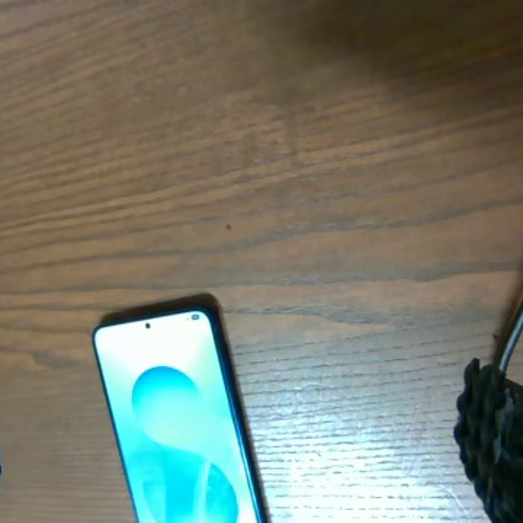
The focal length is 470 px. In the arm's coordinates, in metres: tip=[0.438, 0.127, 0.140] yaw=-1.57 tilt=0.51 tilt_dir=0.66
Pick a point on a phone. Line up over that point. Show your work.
Phone: pixel (160, 343)
Going straight down, the gripper lands at: (307, 321)
Error right in the image ≈ -0.077 m
Error up in the image ≈ -0.015 m
Image right, in the arm's axes = (cos(yaw), sin(yaw)) = (cos(-1.57), sin(-1.57)) = (0.001, -1.000)
Image up, in the arm's axes = (-sin(yaw), cos(yaw)) = (1.000, 0.001)
Move = error right × image right + error up × image up = -0.077 × (0.001, -1.000) + (-0.015) × (1.000, 0.001) = (-0.015, 0.077) m
Goal = tip + move = (0.438, 0.127) + (-0.015, 0.077) = (0.423, 0.204) m
Distance to move = √((-0.015)² + 0.077²) = 0.078 m
Lined up already (within 0.02 m)? 0.078 ≥ 0.02, so no
